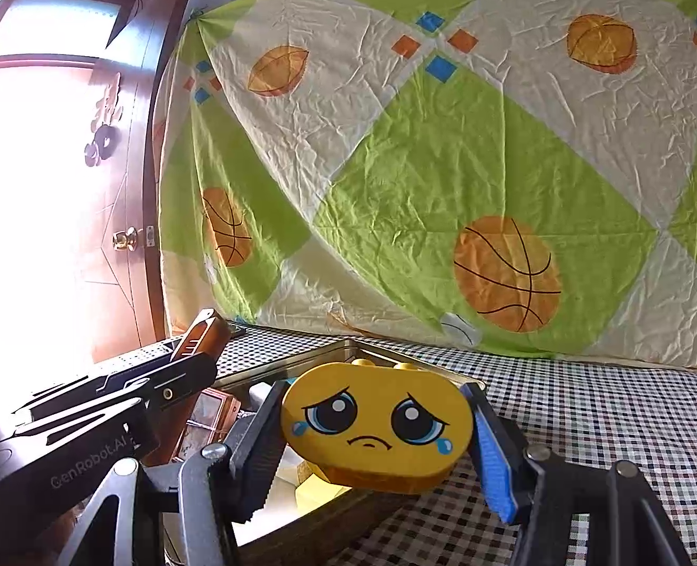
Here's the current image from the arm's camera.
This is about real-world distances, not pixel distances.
Work out how far the spot at pixel (x=131, y=112) is from the spot at pixel (x=210, y=253).
Answer:
~56.6 centimetres
what is the distance from camera to the spot at pixel (x=210, y=253) minus the distance to the spot at pixel (x=530, y=283)
Answer:
~25.8 centimetres
Length of the straight line joining the spot at pixel (x=393, y=388) and the spot at pixel (x=530, y=283)?
Answer:
~36.3 centimetres
From where this photo was taken, how far away is the spot at pixel (x=418, y=423)?
Answer:
~9.0 centimetres
Estimate depth: the spot at pixel (x=393, y=388).
Answer:
~10.0 centimetres
Find the distance between the spot at pixel (x=487, y=88) and the camera.
Answer:
~36.4 centimetres
Compute the norm of the vector from the spot at pixel (x=418, y=423) to the spot at pixel (x=473, y=311).
Answer:
~37.0 centimetres
